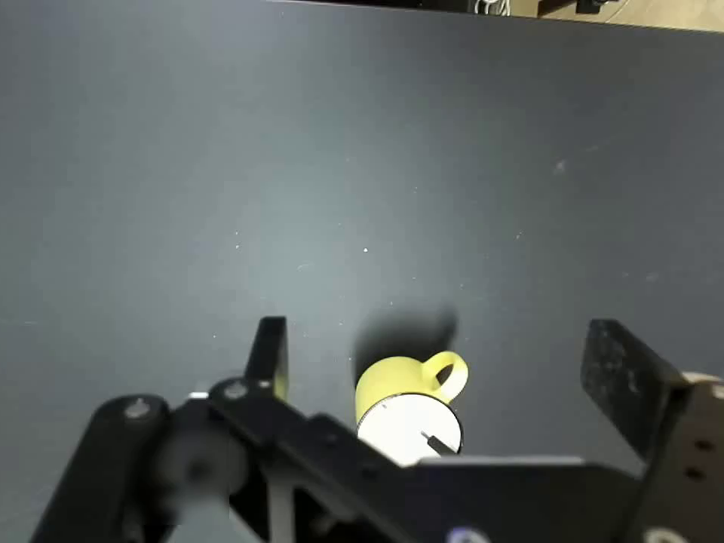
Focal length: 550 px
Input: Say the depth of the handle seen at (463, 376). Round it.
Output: 50 centimetres
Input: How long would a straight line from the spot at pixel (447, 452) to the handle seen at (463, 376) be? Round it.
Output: 7 centimetres
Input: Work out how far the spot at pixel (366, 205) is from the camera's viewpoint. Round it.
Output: 51 centimetres
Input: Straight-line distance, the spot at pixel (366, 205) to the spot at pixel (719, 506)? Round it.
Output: 45 centimetres
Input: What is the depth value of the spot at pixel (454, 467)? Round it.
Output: 9 centimetres
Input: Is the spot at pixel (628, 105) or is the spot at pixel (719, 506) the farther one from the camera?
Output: the spot at pixel (628, 105)
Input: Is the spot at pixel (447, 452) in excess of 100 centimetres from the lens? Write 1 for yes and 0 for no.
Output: 0
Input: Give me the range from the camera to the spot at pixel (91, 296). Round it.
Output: 52 centimetres
